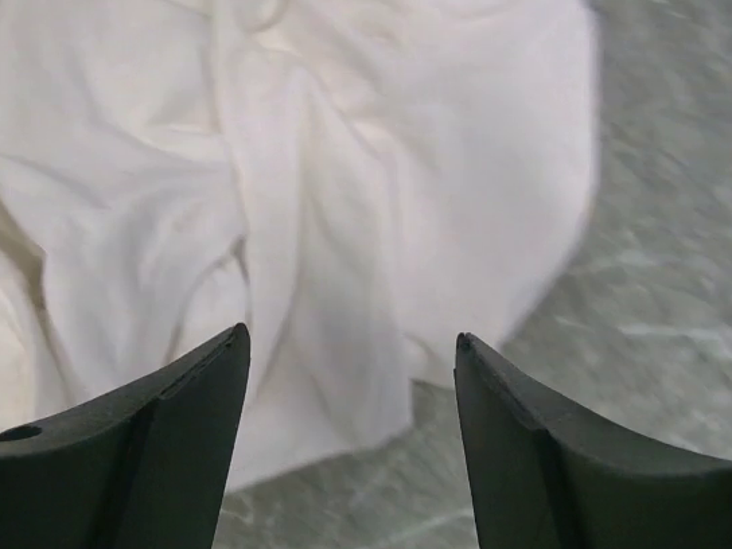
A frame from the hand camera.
Prompt: If you measured from the camera, would the spot at pixel [561, 253] or the spot at pixel [646, 62] be closer?
Response: The spot at pixel [561, 253]

Prompt: Estimate depth: the spot at pixel [534, 82]. (in meters)
Response: Roughly 0.208 metres

Prompt: Can you tell how far the spot at pixel [594, 511] is from the camera (meters)?
Response: Roughly 0.057 metres

Prompt: Along the viewing direction, how far away is the spot at pixel [57, 381] (meters)?
Response: Roughly 0.207 metres

